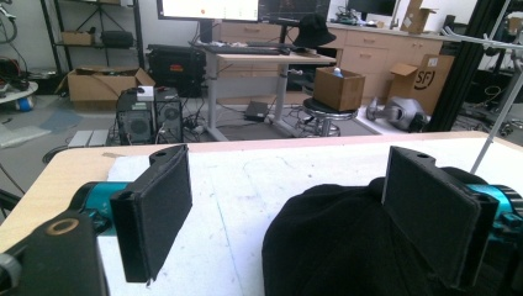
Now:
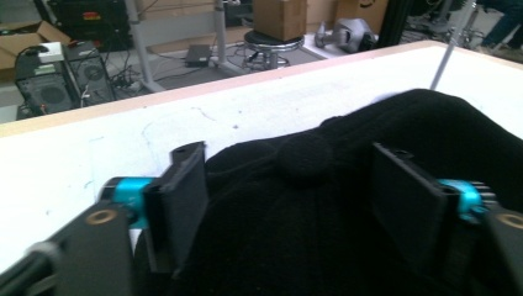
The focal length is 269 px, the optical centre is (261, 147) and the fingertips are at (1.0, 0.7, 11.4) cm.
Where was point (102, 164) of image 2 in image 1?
[219, 184]
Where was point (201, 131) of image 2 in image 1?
[285, 174]
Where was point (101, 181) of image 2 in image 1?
[220, 195]
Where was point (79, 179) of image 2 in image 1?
[205, 191]
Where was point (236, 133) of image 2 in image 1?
[310, 180]
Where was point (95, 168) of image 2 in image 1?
[215, 186]
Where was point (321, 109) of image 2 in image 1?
[375, 173]
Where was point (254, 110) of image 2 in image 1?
[323, 166]
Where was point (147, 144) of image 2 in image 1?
[247, 177]
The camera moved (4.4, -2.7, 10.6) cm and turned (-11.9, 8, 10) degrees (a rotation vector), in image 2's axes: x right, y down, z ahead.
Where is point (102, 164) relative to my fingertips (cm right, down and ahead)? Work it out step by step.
Match in image 1: (219, 184)
Lens distortion: small
With the camera's turn undone = (219, 184) rotated by (11.9, -8, -10) degrees = (182, 139)
Parallax in x = 182 − 102 = 80 px
Pixels from centre = 182 − 261 = -79 px
Depth = (focal length × move right − pixels from centre × move ahead) ÷ parallax = (269 × 4.4 − (-79) × 10.6) ÷ 80 = (1183.6 − (-837.4)) ÷ 80 = 2021 ÷ 80 = 25.3 cm
Right of the camera = (x − centre x) × depth ÷ focal length = (102 − 261) × 25.3 ÷ 269 = -15.0 cm
Down from the camera = (y − centre y) × depth ÷ focal length = (164 − 147) × 25.3 ÷ 269 = 1.6 cm
Offset = (right, down, depth) − fingertips = (-15.0, 1.6, 25.3) − (1.0, 0.7, 11.4) = (-16.0, 0.9, 13.9) cm
Between the fingers? no
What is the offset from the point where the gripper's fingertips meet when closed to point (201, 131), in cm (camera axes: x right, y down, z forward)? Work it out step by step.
Match in image 1: (285, 174)
Lens distortion: small
With the camera's turn undone = (285, 174) rotated by (11.9, -8, -10) degrees = (247, 117)
Parallax in x = 247 − 201 = 46 px
Pixels from centre = 247 − 261 = -14 px
Depth = (focal length × move right − pixels from centre × move ahead) ÷ parallax = (269 × 4.4 − (-14) × 10.6) ÷ 46 = (1183.6 − (-148.4)) ÷ 46 = 1332 ÷ 46 = 29.0 cm
Right of the camera = (x − centre x) × depth ÷ focal length = (201 − 261) × 29.0 ÷ 269 = -6.5 cm
Down from the camera = (y − centre y) × depth ÷ focal length = (131 − 147) × 29.0 ÷ 269 = -1.7 cm
Offset = (right, down, depth) − fingertips = (-6.5, -1.7, 29.0) − (1.0, 0.7, 11.4) = (-7.5, -2.4, 17.6) cm
Between the fingers? no
